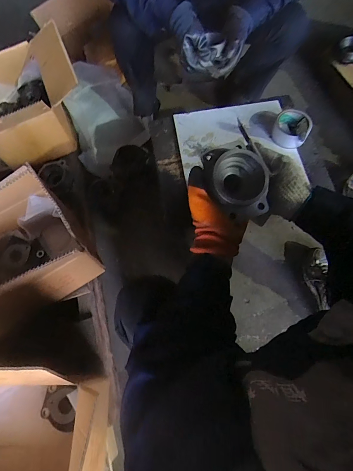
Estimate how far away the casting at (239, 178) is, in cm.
44.1
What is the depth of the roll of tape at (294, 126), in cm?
76.9
